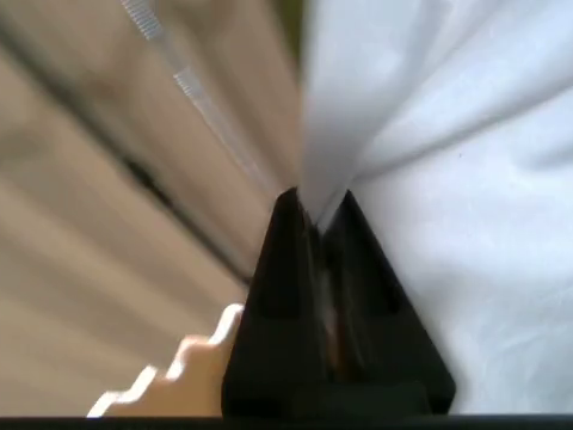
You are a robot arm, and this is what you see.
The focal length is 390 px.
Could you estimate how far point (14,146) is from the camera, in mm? 720 millimetres
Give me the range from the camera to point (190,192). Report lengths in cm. 97 centimetres
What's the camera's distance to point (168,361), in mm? 1333 millimetres
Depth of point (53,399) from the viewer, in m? 1.19 metres
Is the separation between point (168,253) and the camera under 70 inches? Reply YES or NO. YES
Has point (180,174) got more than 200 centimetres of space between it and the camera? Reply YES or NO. NO
